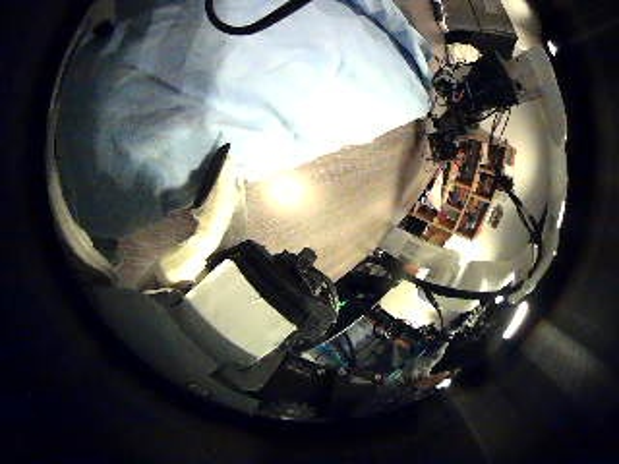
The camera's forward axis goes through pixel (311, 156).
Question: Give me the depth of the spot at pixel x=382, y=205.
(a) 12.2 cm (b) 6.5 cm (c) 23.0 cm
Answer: c

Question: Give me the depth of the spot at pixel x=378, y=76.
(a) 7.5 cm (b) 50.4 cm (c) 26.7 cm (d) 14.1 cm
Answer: d

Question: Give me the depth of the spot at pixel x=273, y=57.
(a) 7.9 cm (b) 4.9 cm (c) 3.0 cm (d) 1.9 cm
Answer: a

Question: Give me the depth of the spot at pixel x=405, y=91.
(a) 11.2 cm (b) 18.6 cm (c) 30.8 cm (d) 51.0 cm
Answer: b

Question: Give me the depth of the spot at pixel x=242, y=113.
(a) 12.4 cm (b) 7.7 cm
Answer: b

